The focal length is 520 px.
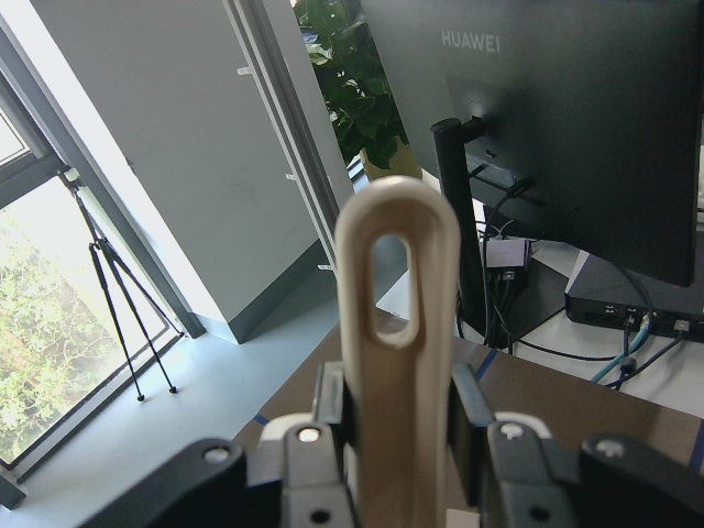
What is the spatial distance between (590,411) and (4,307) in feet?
6.078

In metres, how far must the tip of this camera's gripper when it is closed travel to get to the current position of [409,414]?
0.012

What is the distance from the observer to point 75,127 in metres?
1.643

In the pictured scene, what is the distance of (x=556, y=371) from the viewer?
2.029 ft

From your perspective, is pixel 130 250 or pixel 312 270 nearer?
pixel 130 250

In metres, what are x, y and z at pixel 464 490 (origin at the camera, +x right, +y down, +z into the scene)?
(0.026, 0.058, 0.130)

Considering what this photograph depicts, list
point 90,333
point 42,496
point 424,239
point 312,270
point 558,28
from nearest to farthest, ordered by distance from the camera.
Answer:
1. point 424,239
2. point 558,28
3. point 42,496
4. point 90,333
5. point 312,270

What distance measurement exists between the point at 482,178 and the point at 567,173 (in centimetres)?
17.8

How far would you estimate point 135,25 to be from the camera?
150.9 cm

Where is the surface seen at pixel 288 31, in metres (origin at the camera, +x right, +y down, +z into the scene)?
(-0.267, -0.860, 1.911)

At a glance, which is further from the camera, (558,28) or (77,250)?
(77,250)

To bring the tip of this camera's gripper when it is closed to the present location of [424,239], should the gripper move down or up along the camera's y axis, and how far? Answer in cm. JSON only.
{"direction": "up", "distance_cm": 4.5}

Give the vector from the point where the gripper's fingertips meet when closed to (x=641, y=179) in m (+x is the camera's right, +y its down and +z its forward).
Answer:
(0.272, -0.122, 0.358)

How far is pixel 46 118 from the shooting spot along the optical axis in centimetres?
160.3

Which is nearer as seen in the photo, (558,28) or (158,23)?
(558,28)

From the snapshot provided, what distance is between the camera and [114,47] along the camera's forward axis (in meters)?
1.484

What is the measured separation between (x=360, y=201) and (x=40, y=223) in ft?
6.379

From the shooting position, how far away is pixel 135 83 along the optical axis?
1549 mm

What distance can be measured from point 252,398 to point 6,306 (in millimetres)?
883

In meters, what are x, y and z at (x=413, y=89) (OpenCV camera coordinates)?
(0.080, -0.264, 0.786)

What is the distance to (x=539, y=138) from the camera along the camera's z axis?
60.2cm

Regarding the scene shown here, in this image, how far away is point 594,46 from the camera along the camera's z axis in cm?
46.8

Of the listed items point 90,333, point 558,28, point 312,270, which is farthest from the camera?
point 312,270

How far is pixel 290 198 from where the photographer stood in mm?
2098

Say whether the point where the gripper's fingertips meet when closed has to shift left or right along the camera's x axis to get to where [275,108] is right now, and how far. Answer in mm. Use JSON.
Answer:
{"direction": "left", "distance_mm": 110}

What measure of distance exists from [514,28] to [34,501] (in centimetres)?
202.8

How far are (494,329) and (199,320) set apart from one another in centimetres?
165.9
